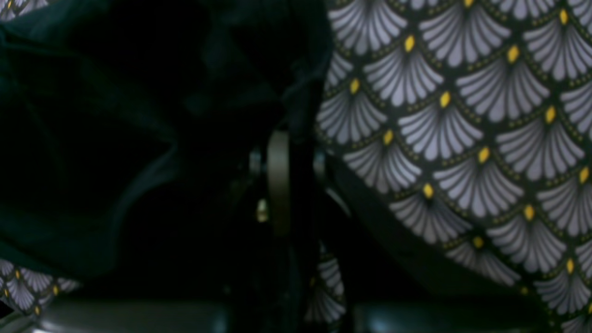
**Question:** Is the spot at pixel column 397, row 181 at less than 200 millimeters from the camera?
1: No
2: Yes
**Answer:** 2

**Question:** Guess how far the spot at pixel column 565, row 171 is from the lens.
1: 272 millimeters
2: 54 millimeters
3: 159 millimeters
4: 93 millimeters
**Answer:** 4

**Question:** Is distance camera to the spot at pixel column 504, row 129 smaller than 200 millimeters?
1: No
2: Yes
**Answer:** 2

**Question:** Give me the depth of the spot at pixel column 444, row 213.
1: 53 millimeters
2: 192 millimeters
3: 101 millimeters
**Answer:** 3

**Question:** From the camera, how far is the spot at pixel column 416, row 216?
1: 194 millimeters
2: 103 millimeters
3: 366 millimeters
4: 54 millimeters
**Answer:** 2

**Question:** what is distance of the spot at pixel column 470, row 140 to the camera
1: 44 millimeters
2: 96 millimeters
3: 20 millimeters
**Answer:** 2

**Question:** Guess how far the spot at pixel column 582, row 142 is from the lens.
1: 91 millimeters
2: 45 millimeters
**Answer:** 1

